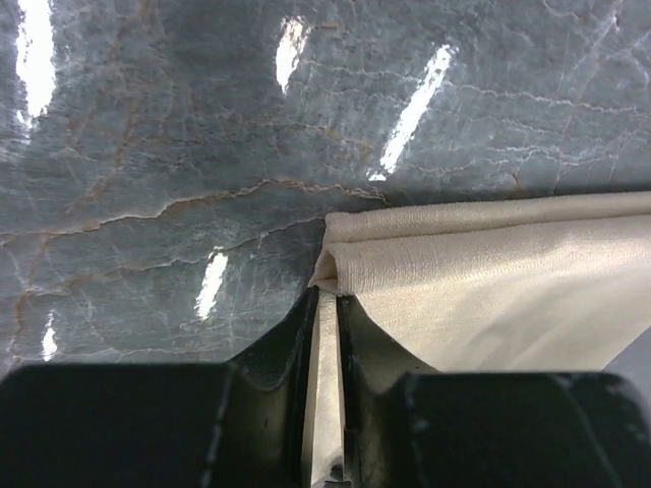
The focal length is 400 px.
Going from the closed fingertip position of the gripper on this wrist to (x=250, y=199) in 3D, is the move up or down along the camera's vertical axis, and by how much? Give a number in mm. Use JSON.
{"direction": "up", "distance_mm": 33}

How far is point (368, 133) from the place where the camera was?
119 mm

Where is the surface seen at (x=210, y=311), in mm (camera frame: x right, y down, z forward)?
(-46, 25, 150)

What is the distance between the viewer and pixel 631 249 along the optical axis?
17.4cm

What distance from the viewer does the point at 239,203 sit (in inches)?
4.79

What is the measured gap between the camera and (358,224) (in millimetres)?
135

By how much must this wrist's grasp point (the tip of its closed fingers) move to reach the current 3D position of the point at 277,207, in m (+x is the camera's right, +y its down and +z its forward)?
(-0.016, -0.031, -0.022)

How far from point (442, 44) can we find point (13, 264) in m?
0.135

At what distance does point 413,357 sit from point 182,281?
0.280 feet

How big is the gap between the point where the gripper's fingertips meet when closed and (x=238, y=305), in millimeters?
34

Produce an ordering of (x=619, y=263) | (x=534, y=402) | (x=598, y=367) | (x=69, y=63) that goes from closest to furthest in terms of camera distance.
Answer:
(x=534, y=402) < (x=69, y=63) < (x=619, y=263) < (x=598, y=367)

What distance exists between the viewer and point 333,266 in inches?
5.59

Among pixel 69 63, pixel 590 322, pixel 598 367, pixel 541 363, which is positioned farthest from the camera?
pixel 598 367

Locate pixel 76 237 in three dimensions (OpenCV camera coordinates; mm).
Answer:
(-72, -2, 112)

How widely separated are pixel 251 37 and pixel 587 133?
127 millimetres

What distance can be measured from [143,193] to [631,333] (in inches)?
12.18

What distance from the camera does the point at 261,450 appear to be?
6.3 cm

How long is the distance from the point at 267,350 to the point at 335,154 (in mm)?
62

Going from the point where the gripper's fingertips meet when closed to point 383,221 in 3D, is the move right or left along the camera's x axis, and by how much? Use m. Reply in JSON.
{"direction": "right", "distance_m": 0.020}

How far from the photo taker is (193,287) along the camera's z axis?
0.456 ft

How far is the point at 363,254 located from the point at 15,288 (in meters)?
0.107

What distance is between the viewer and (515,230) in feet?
0.517

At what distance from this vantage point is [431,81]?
0.113 meters

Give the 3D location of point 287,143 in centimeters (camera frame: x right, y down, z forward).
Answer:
(-1.2, -2.9, 11.3)

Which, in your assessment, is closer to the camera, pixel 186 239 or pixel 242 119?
pixel 242 119

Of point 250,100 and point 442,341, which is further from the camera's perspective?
point 442,341

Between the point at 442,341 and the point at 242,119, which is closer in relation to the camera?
the point at 242,119
